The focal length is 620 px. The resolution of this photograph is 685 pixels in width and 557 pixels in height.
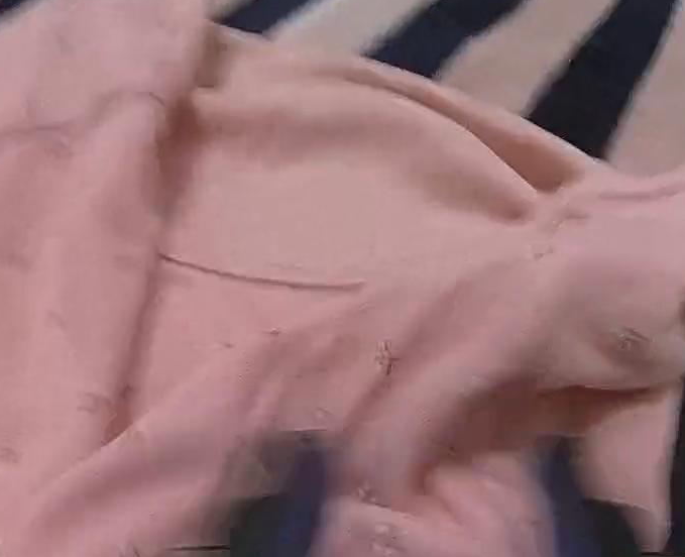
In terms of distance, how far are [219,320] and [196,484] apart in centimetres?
4.2

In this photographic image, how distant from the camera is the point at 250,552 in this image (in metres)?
0.087

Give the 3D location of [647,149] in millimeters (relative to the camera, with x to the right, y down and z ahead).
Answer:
(106, -46, 197)

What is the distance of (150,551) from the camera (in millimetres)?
106

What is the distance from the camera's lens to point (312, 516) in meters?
0.100

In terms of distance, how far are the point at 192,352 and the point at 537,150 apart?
4.32 inches

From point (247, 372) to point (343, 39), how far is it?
0.158 m

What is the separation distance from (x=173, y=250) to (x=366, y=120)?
2.82 inches

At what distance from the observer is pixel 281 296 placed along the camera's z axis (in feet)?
0.485

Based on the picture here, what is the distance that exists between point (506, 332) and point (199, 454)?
0.214 ft

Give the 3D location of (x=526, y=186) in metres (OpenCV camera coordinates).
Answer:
(0.051, -0.026, 0.168)

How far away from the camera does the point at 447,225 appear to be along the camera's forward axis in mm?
162

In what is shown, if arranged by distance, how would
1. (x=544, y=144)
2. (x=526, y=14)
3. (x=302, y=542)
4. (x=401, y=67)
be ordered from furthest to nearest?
1. (x=526, y=14)
2. (x=401, y=67)
3. (x=544, y=144)
4. (x=302, y=542)

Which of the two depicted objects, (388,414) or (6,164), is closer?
(388,414)

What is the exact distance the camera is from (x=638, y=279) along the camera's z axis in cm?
12.2

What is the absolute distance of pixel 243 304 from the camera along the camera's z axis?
146mm

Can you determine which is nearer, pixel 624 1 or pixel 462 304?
pixel 462 304

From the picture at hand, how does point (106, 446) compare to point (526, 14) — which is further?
point (526, 14)

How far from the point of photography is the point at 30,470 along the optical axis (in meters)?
0.116

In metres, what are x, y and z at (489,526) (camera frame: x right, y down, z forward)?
(0.026, 0.046, 0.107)

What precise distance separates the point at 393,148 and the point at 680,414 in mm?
109

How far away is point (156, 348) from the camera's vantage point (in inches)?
5.39

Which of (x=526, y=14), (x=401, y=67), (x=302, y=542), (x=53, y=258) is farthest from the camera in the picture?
(x=526, y=14)
